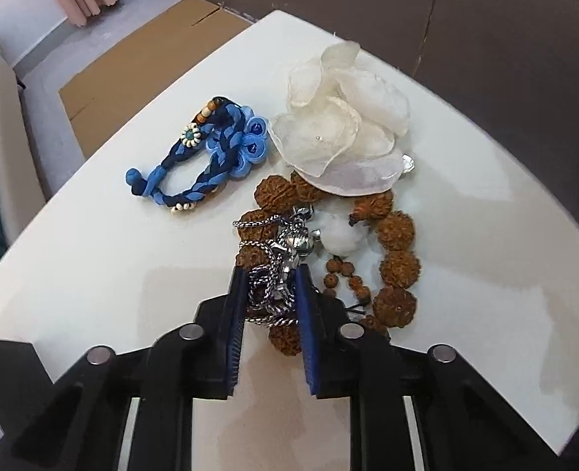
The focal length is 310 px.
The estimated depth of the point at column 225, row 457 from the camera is 0.130m.
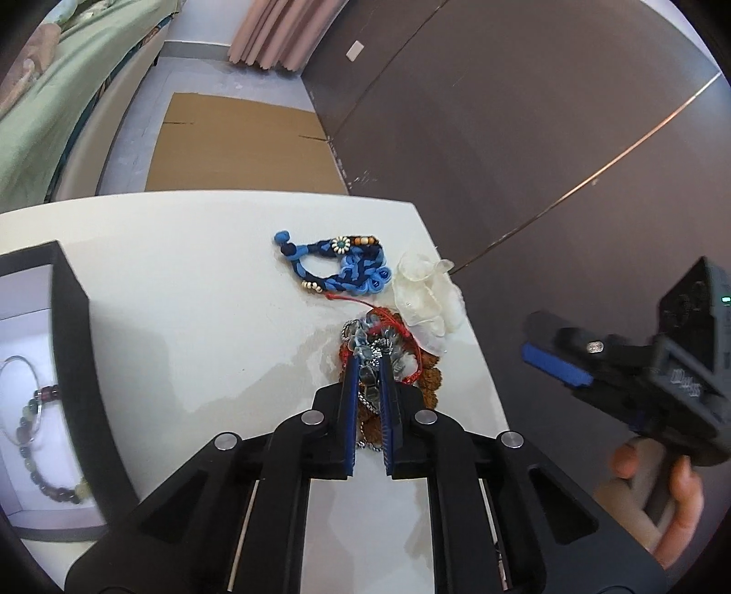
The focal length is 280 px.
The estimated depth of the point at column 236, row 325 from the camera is 0.154m.
